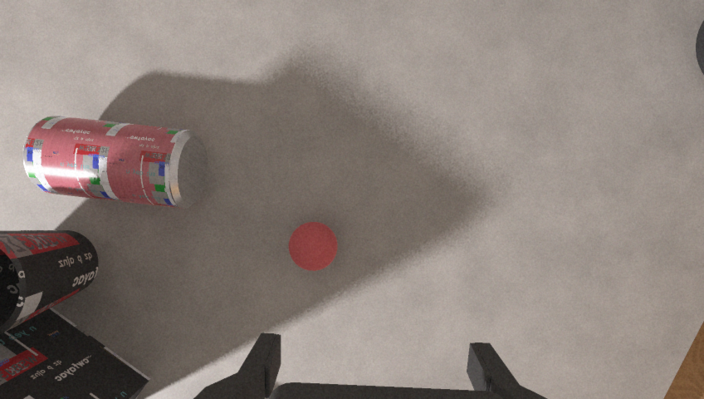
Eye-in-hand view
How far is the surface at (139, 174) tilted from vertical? around 77°
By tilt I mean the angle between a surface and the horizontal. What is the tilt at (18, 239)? around 84°
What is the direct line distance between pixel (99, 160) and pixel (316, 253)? around 0.182 m
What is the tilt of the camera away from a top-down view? around 2°
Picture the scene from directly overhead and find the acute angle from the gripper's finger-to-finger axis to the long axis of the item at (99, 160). around 4°
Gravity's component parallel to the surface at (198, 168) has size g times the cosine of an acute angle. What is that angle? around 0°
